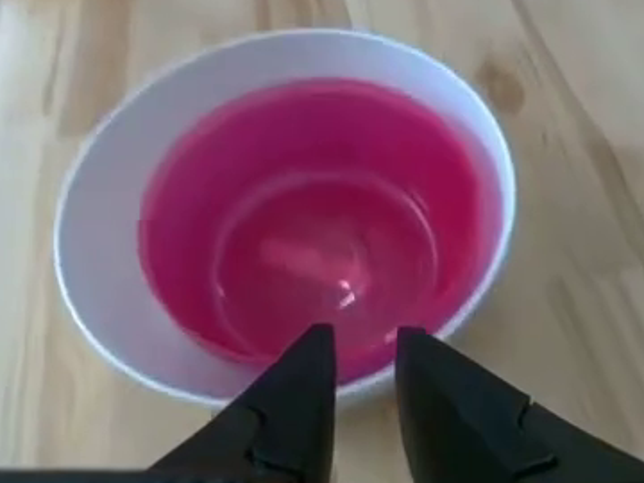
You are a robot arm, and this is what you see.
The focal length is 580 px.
Of the spot at pixel (11, 383) and the spot at pixel (235, 423), the one nearer the lens is the spot at pixel (235, 423).
The spot at pixel (281, 462) lies at roughly 2.3 inches from the camera.
As the crow flies, the spot at pixel (281, 462) to the spot at pixel (11, 383) is 8.6 inches.
Relative to the camera, the spot at pixel (122, 305) sits at a depth of 7.6 inches.
The straight-line distance between the spot at pixel (235, 423) and the spot at pixel (349, 190) is 7.4 inches.
The distance between the camera and the spot at pixel (287, 197) comes out to 10.0 inches.
